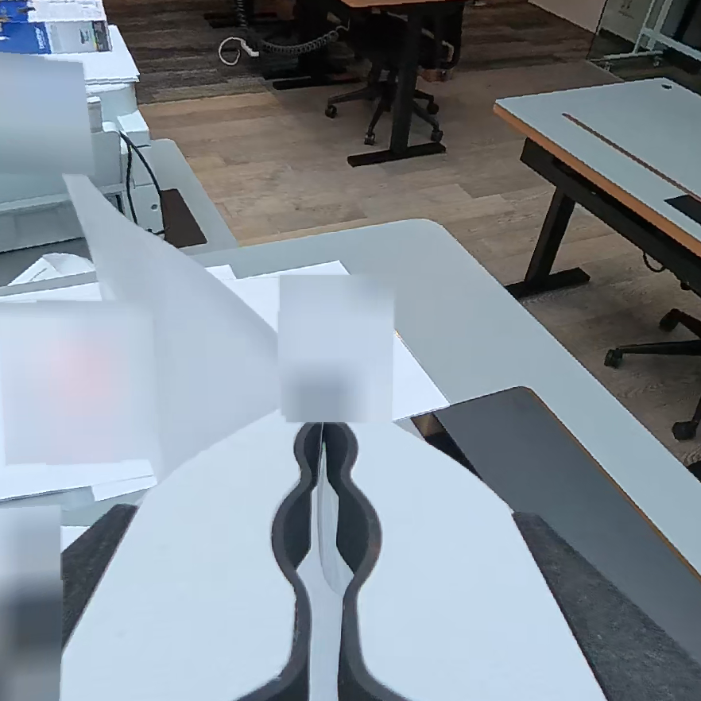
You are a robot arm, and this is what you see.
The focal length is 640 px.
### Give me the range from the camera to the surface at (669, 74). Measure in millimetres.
4861 millimetres or so.

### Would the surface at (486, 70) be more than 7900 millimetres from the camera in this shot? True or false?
false

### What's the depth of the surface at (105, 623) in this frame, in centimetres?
Its depth is about 7.1 centimetres.

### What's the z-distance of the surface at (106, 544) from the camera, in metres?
I'd estimate 0.084 metres.

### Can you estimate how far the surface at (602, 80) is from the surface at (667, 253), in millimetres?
3556 millimetres

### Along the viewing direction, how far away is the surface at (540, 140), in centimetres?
Somewhere near 207.5 centimetres.

